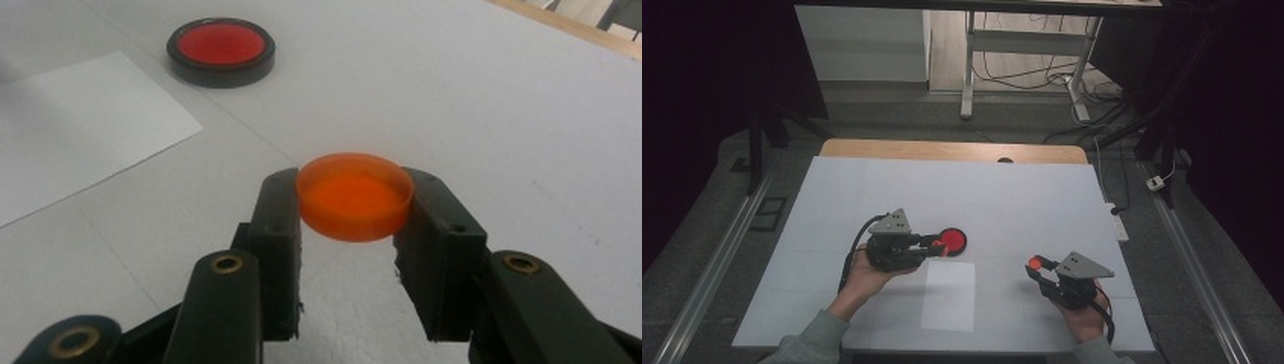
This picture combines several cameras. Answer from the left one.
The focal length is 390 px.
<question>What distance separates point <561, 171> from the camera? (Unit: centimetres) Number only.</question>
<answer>22</answer>
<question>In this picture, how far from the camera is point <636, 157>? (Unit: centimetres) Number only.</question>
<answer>23</answer>
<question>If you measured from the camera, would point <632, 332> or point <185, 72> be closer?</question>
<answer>point <632, 332></answer>
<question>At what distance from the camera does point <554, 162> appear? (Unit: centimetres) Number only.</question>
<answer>22</answer>
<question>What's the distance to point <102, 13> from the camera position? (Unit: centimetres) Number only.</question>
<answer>29</answer>
